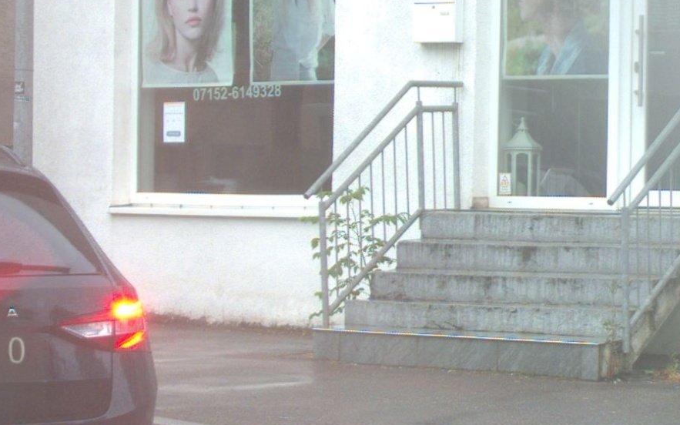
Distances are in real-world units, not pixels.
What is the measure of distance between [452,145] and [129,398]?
31.9 ft

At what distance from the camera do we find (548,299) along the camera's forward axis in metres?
16.4

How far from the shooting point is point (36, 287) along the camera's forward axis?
8.63 m

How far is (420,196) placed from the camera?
18.4 m

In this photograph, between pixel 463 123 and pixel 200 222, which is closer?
pixel 463 123

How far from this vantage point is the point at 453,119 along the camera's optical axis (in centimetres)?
1824

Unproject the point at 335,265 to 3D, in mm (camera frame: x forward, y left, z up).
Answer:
(18901, 34, -377)

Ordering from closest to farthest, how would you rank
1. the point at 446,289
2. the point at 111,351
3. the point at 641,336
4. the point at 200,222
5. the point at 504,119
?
the point at 111,351
the point at 641,336
the point at 446,289
the point at 504,119
the point at 200,222

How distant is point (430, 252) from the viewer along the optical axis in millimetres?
17261

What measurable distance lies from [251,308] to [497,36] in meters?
2.86

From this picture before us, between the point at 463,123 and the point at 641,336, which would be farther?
the point at 463,123

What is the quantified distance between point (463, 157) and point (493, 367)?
263 cm

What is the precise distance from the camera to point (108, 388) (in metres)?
8.60

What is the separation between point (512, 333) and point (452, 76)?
2.66m

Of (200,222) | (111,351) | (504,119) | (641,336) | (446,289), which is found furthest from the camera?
(200,222)

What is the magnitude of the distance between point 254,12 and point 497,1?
2.39 metres

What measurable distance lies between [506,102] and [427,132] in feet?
1.95

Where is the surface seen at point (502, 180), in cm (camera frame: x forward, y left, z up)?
(1812, -112, 22)

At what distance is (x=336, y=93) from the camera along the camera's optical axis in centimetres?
1877

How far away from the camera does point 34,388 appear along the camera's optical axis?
8.59 meters

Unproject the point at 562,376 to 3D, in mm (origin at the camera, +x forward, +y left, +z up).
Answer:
(15577, -1317, -964)

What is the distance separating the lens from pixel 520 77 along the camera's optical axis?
1819 cm

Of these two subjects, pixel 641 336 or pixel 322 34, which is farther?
pixel 322 34
